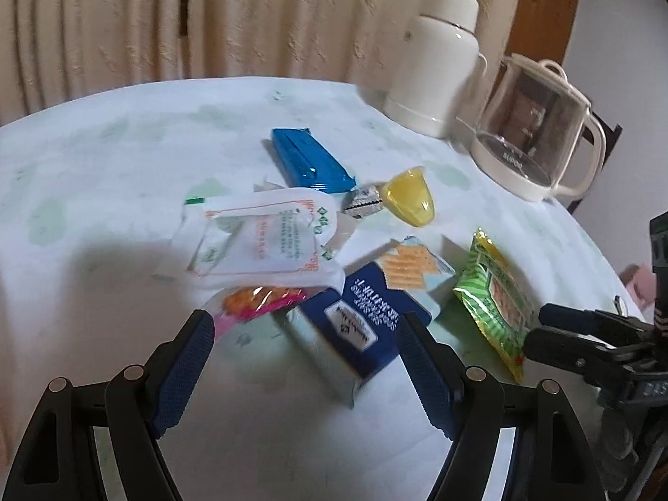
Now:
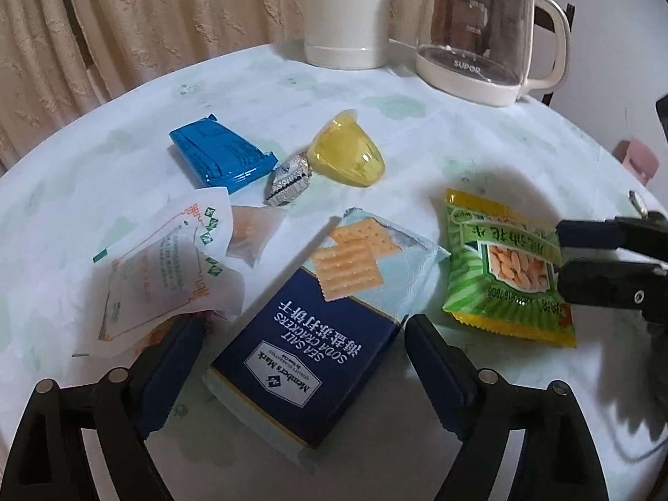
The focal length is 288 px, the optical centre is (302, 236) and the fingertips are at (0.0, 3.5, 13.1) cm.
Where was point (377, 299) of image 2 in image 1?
[420, 297]
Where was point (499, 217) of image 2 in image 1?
[503, 266]
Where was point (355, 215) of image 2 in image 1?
[413, 241]
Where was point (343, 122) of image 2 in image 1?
[415, 174]
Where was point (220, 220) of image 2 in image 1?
[329, 220]
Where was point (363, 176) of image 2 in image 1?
[416, 218]
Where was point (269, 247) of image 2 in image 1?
[346, 243]
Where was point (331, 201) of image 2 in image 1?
[389, 227]
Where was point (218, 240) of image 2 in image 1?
[325, 233]
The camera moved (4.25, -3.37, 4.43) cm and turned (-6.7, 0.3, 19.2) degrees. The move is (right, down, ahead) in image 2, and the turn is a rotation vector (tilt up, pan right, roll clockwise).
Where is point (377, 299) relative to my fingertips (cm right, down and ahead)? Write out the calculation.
In image 1: (420, 297)
Lens distortion: small
Corrected for the turn = (420, 297) rotated by (6.7, -0.3, -19.2) degrees = (425, 222)
Shift in y = 222 - 299 = -77 px
Pixels from centre = 222 - 236 = -14 px
Depth = (focal length * move down - pixels from centre * move ahead) / shift = (288 * (-3.37) - (-14) * 4.43) / (-77) = (-970.56 - (-62.02)) / (-77) = -908.54 / (-77) = 11.8 cm
Right of the camera: about 3.2 cm
Down from the camera: about 2.7 cm
Offset = (right, down, depth) - fingertips = (3.2, 2.7, 11.8) - (0.0, 3.5, 13.1) = (3.2, -0.8, -1.3) cm
Is that point where the fingertips would close? maybe
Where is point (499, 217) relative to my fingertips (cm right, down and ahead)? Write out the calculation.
In image 1: (503, 266)
Lens distortion: too large to triangulate
Depth: about 14.3 cm
Right of the camera: about 11.7 cm
Down from the camera: about -1.2 cm
Offset = (right, down, depth) - fingertips = (11.7, -1.2, 14.3) - (0.0, 3.5, 13.1) = (11.7, -4.7, 1.2) cm
Is that point where the fingertips would close? no
